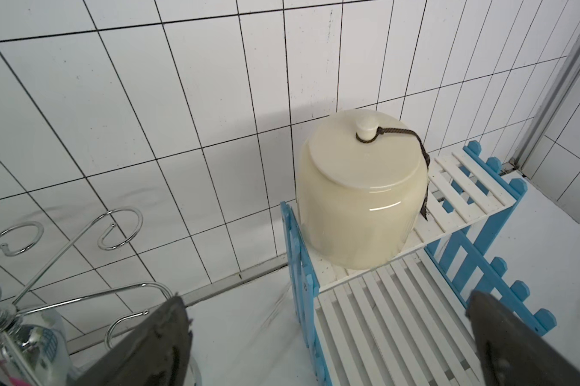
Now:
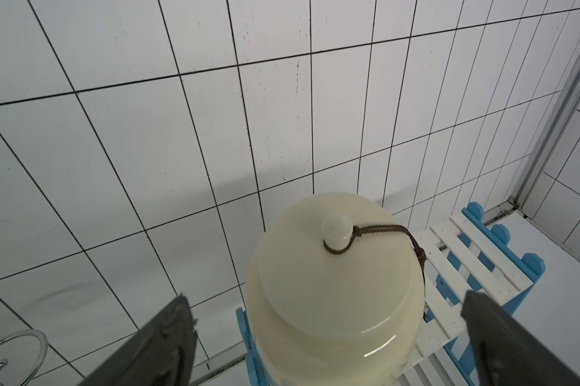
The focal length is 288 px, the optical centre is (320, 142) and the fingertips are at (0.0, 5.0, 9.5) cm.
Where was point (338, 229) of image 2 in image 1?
[367, 125]
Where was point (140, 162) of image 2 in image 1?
[203, 88]
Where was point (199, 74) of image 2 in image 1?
[253, 15]
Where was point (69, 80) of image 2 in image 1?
[158, 13]
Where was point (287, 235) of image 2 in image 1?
[330, 130]
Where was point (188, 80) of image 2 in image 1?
[245, 20]
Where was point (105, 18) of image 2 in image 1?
out of view
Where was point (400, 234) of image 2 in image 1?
[412, 136]
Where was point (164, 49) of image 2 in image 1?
out of view
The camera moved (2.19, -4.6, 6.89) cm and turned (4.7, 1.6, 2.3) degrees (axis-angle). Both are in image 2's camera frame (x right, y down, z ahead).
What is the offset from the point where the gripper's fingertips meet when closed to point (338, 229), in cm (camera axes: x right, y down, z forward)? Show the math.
Match in image 1: (367, 125)
Lens distortion: small, but non-square pixels can throw off triangulation
Depth by eye ≈ 17.5 cm
Right of the camera ≈ 1.1 cm
Down from the camera ≈ 5.0 cm
From the fingertips = (right, down, depth) - fingertips = (1.1, 5.0, 17.5) - (0.0, 5.0, 9.5) = (1.1, 0.0, 8.0) cm
Would closing now pinch that exact spot? no
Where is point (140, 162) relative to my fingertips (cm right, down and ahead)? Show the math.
Match in image 1: (203, 88)
Lens distortion: small
Corrected for the turn = (203, 88) rotated by (-4.7, -1.6, -2.3) degrees = (193, 117)
Shift in x = 193 - 140 = 53 px
Pixels from centre = 193 - 320 = -127 px
Depth = (focal length × move right - pixels from centre × move ahead) / shift = (288 × 2.19 - (-127) × 6.89) / 53 = (630.72 - (-875.03)) / 53 = 1505.75 / 53 = 28.4 cm
Right of the camera ≈ -17.8 cm
Down from the camera ≈ 1.8 cm
From the fingertips = (right, down, depth) - fingertips = (-17.8, 1.8, 28.4) - (0.0, 5.0, 9.5) = (-17.8, -3.2, 18.9) cm
Would closing now pinch that exact spot? no
